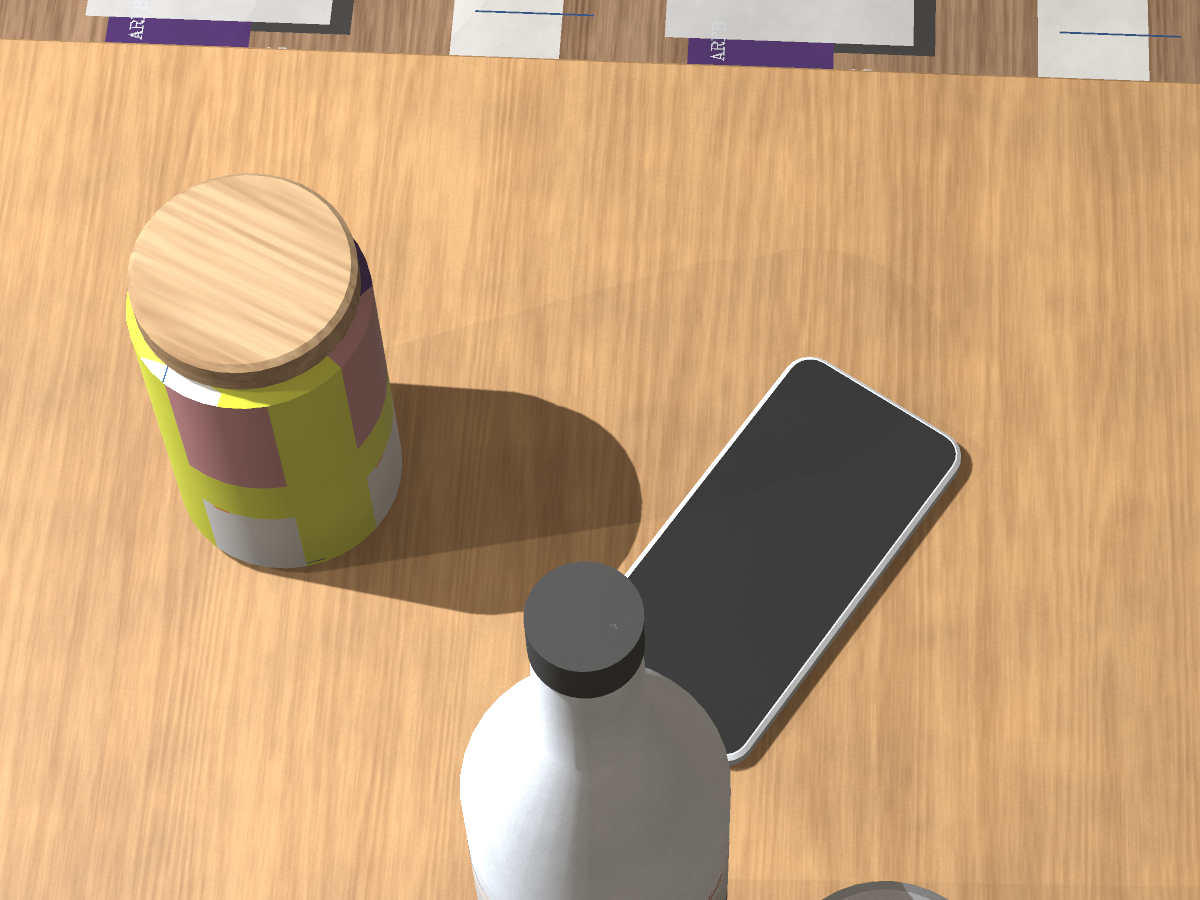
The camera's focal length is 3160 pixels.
Distance of the jar near (x=266, y=368) from the lens? Round it. Don't use digits.
ninety-nine centimetres

Please report the distance between the lens and the bottle near (x=595, y=762). Round it. Don't use digits.
eighty-three centimetres

How far from the camera would you say the phone near (x=785, y=543) is? Round it. Don't use digits.
one hundred eleven centimetres

The spot at pixel (x=791, y=584) is how far from the camera? Round it. Don't use digits.
one hundred eleven centimetres

Depth estimate for the spot at pixel (x=147, y=339), please. Round it. Don't use digits.
one hundred one centimetres

How far would I have to move to get from the spot at pixel (x=187, y=514) to the jar near (x=266, y=368) in a straight line? Round it. Don't use digits.
fifteen centimetres

How far away from the viewer does the spot at pixel (x=363, y=425) sit? Round it. Don't use digits.
one hundred six centimetres

